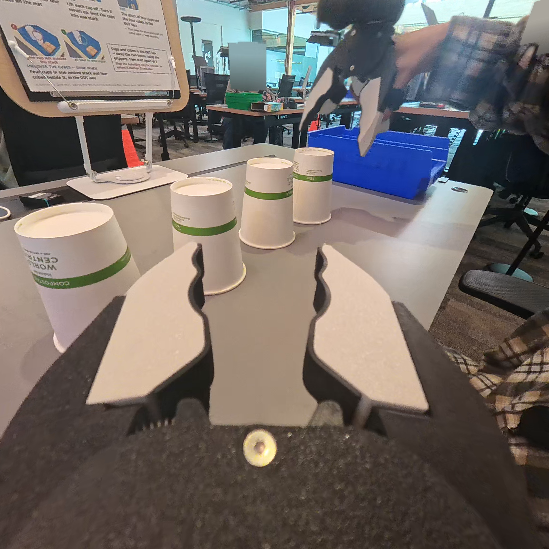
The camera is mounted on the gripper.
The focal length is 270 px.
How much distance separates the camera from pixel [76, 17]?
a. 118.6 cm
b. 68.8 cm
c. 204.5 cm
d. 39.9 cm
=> d
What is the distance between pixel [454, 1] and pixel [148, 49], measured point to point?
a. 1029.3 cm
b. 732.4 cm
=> b
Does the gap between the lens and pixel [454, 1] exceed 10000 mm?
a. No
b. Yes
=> a
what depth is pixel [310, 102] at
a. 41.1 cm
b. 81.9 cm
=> a
